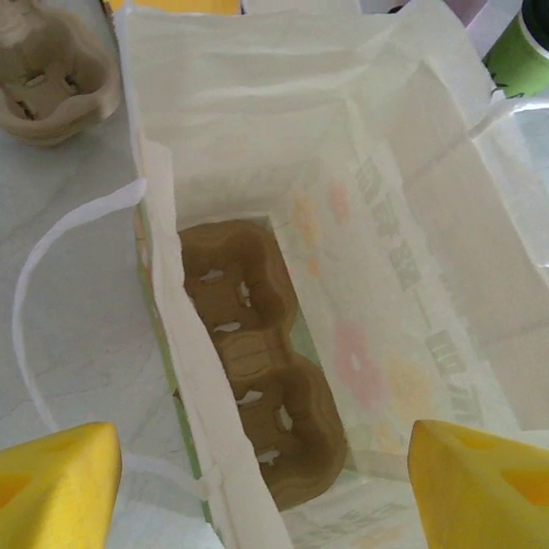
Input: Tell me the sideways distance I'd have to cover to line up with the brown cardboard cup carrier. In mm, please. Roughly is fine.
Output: It comes to 4 mm left.
